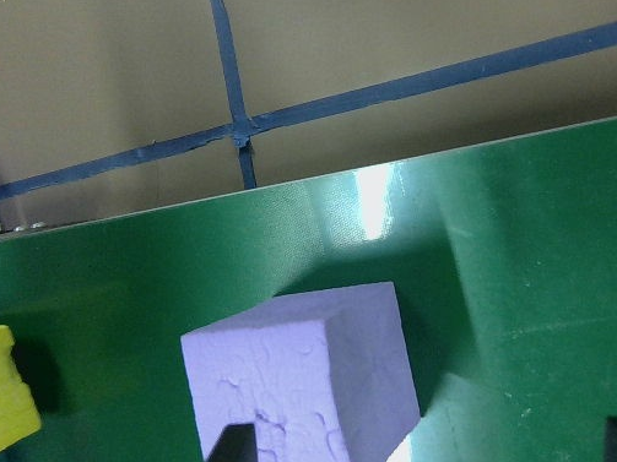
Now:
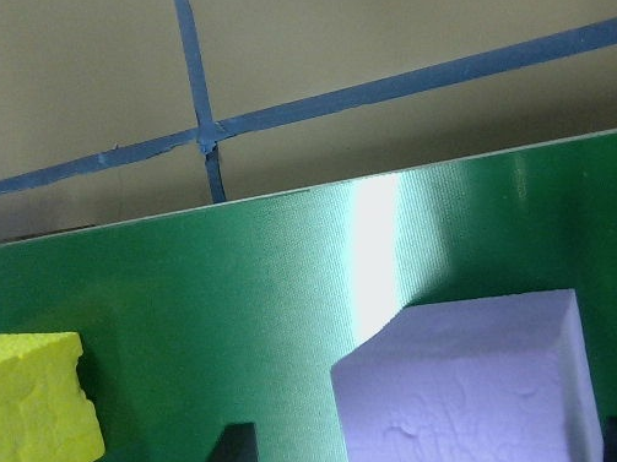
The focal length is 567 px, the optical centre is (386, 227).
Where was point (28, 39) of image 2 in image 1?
[74, 43]
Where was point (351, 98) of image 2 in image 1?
[375, 95]
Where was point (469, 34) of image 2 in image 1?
[485, 36]
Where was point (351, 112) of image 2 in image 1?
[375, 108]
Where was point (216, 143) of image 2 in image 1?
[249, 138]
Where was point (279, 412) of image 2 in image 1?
hidden
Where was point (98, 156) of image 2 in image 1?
[137, 150]
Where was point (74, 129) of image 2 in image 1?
[115, 125]
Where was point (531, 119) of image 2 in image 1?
[542, 113]
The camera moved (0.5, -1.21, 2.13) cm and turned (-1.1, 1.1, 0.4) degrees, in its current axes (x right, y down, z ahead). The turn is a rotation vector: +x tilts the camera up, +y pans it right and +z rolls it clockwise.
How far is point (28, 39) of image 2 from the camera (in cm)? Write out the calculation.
Match in image 1: (74, 43)
Lens distortion: small
With the camera's turn undone = (74, 43) rotated by (1.1, -1.1, -0.4) degrees = (56, 31)
Disparity in x = 56 - 28 = 28 px
Pixels from centre = 56 - 386 = -330 px
Depth = (focal length * move right - pixels from centre * move ahead) / disparity = (567 * 0.5 - (-330) * 2.13) / 28 = (283.5 - (-702.9)) / 28 = 986.4 / 28 = 35.2 cm
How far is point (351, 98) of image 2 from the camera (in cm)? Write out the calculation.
Match in image 1: (375, 95)
Lens distortion: small
With the camera's turn undone = (375, 95) rotated by (1.1, -1.1, -0.4) degrees = (363, 84)
Disparity in y = 84 - 98 = -14 px
Pixels from centre = 84 - 227 = -143 px
Depth = (focal length * move down - pixels from centre * move ahead) / disparity = (567 * (-1.21) - (-143) * 2.13) / (-14) = (-686.07 - (-304.59)) / (-14) = -381.48 / (-14) = 27.2 cm
